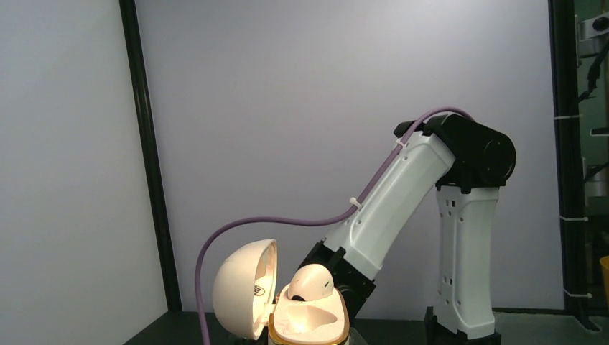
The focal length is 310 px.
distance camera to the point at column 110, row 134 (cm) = 80.6
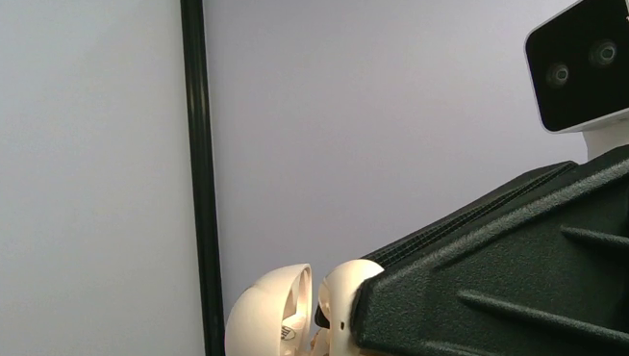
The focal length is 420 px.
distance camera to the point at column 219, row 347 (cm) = 82.3
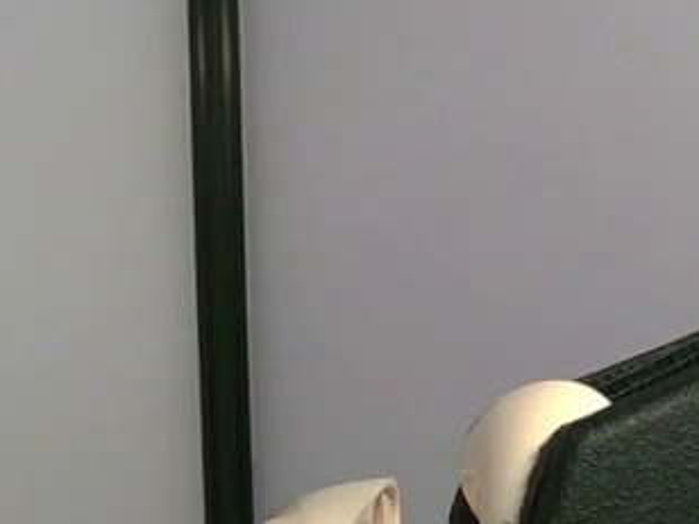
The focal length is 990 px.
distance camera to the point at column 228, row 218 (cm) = 82.8
